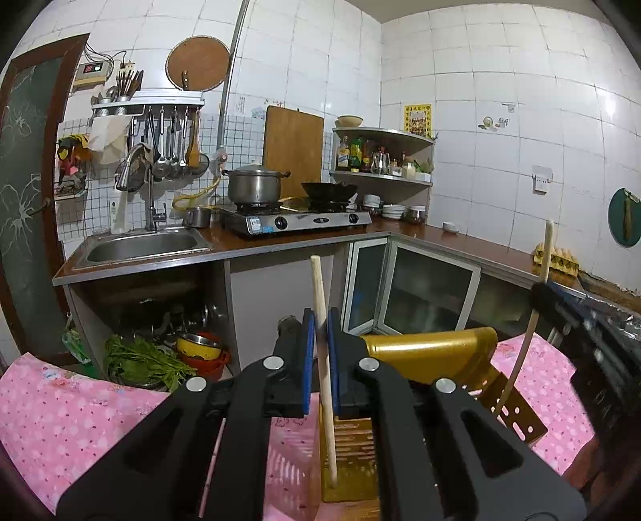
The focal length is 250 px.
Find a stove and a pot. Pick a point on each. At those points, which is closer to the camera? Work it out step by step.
Stove: pixel (245, 223), depth ≈ 87.2 cm
Pot: pixel (252, 183), depth ≈ 98.6 cm
Comparison: 87.2 < 98.6
Closer: stove
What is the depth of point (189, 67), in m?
0.870
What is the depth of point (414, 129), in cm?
164.9
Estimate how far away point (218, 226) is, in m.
1.141
